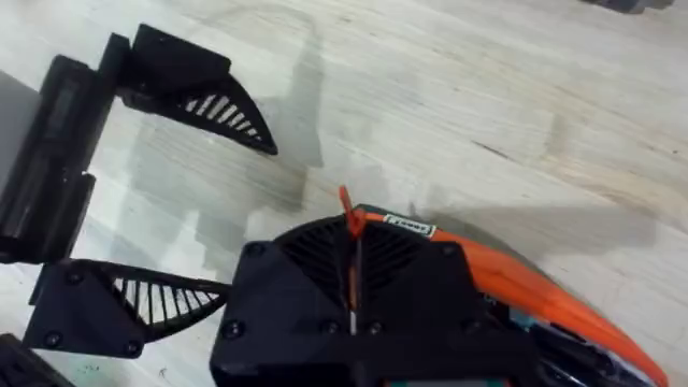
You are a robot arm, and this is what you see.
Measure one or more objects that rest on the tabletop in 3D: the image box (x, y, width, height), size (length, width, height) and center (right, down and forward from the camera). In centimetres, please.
- black plastic part: [119, 25, 158, 130]; [6.7, 4.5, 15.7]; [-7.1, -5.7, 28.4] cm

